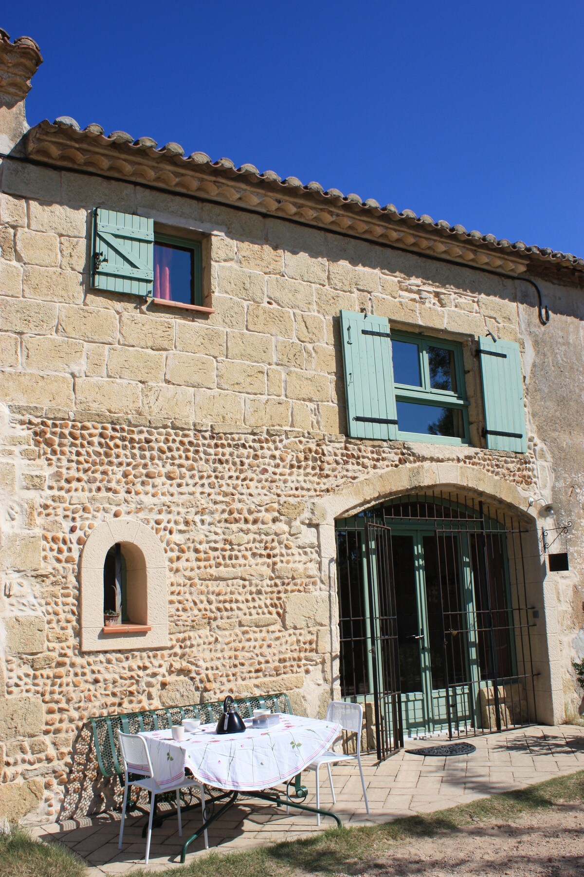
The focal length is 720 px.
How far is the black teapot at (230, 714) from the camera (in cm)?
465.6
